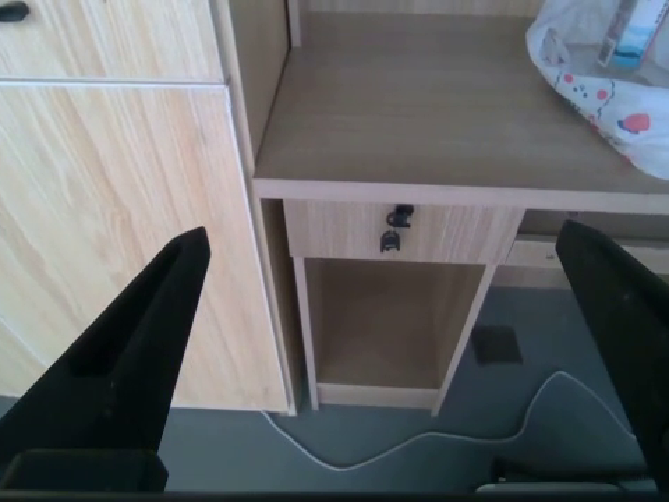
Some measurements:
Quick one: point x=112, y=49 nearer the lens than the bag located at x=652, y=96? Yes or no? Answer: Yes.
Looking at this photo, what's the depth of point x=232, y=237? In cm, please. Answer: Approx. 57.9 cm.
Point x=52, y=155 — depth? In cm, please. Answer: Approx. 49.1 cm.
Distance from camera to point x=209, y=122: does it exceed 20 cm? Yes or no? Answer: Yes.
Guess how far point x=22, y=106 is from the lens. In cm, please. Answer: Approx. 45.0 cm.
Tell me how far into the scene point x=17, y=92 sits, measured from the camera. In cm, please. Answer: Approx. 43.9 cm.
